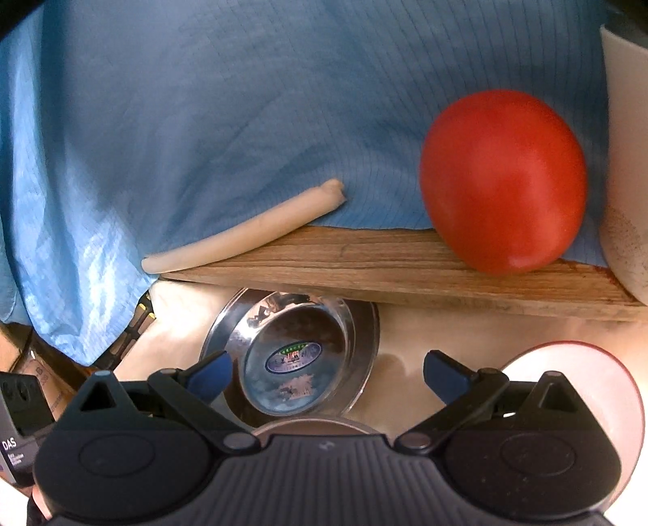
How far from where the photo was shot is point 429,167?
100 mm

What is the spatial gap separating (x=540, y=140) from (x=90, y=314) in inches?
15.77

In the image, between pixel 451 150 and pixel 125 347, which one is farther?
pixel 125 347

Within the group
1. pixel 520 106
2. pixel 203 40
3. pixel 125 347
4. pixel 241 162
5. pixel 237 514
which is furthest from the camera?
pixel 125 347

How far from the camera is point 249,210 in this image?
240 millimetres

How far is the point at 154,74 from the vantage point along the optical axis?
0.485ft

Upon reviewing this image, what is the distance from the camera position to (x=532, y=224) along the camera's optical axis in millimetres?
79

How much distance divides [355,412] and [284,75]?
20.1cm

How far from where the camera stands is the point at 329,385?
0.190 m

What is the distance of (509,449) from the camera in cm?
4.4

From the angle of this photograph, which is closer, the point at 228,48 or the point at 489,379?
the point at 489,379

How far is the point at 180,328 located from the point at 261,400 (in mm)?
166

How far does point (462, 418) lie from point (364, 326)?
0.130 m

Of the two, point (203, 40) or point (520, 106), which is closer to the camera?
point (520, 106)

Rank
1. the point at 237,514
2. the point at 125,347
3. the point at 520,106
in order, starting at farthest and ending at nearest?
the point at 125,347
the point at 520,106
the point at 237,514

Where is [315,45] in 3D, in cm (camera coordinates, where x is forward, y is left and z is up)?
(11.3, 0.6, 11.5)

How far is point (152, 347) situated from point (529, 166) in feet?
1.242

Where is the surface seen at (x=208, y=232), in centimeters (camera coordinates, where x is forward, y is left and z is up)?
(26.5, 11.3, 4.6)

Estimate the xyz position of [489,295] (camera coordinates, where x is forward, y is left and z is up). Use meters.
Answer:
(0.109, -0.065, -0.006)

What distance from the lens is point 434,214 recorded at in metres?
0.109

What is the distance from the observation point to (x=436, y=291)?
12.3cm

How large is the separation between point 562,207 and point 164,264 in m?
0.305

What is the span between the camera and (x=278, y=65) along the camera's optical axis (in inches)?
5.20
